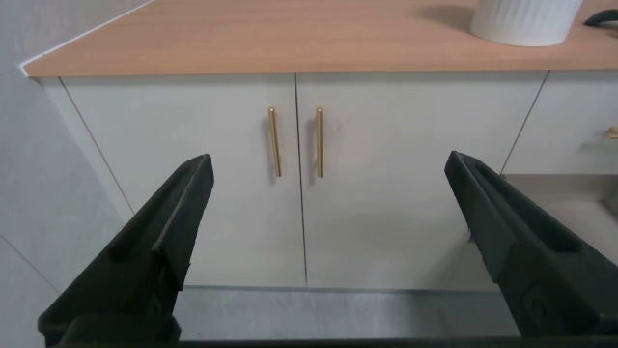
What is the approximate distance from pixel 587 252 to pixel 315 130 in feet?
1.693

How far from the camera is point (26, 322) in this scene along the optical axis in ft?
1.726

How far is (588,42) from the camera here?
0.541 meters

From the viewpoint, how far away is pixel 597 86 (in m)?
0.508

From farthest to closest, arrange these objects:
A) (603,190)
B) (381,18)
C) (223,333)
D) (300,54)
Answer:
(223,333) > (603,190) > (381,18) > (300,54)

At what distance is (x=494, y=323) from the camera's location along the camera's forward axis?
3.176 feet

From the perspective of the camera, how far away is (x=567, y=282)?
0.068 meters

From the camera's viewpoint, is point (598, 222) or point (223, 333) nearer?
point (598, 222)

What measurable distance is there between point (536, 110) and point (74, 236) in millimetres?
892

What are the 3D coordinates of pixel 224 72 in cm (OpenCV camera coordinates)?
(-13.0, -16.8, 49.6)

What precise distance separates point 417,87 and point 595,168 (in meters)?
0.431

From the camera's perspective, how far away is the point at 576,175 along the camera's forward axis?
0.749m

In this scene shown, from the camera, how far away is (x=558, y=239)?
3.17 inches

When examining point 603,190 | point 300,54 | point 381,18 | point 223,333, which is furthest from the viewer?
point 223,333

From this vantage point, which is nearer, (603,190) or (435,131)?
(435,131)

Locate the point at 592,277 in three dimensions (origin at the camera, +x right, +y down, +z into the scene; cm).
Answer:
(6.3, 2.2, 6.8)

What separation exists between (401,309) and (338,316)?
204 mm

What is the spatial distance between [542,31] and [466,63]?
13.7 cm

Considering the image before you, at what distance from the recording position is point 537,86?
509mm

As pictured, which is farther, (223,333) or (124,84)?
(223,333)

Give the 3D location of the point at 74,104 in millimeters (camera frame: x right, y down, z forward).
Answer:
(-415, -132, 557)

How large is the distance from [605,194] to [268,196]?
32.97 inches

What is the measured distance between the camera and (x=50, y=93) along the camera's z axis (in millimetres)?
546
